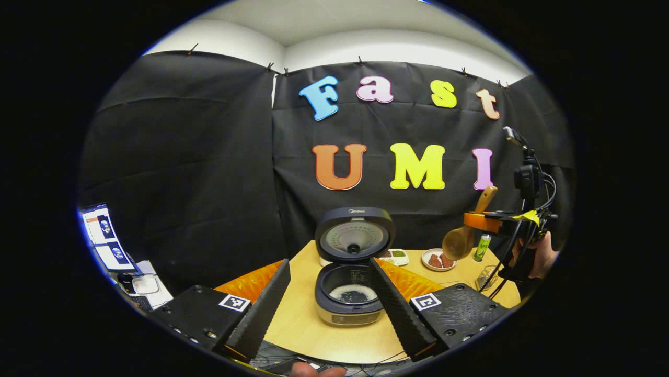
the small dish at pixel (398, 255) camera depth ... 70.9 centimeters
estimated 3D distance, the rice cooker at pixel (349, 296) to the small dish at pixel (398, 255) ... 39.0 centimeters
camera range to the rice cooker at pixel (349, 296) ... 42.2 centimeters
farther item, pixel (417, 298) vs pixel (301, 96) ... pixel (301, 96)
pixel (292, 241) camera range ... 107.4 centimeters
